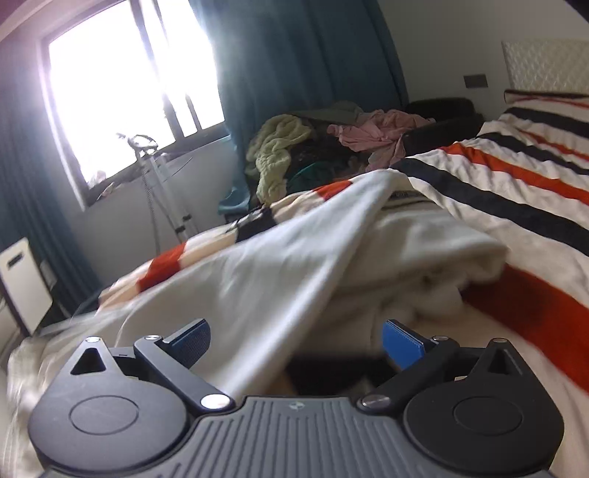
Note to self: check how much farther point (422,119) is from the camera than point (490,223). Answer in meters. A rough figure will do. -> Roughly 1.1 m farther from the camera.
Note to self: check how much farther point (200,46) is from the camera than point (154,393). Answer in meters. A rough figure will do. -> Roughly 1.4 m farther from the camera.
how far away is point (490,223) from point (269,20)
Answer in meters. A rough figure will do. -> approx 1.9 m
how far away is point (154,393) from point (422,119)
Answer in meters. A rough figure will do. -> That's roughly 1.8 m.
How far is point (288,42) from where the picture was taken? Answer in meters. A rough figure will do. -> Its depth is about 1.4 m.
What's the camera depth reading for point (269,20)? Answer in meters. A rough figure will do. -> That's 1.4 m.
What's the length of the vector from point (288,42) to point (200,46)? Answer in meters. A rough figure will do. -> roughly 0.6 m
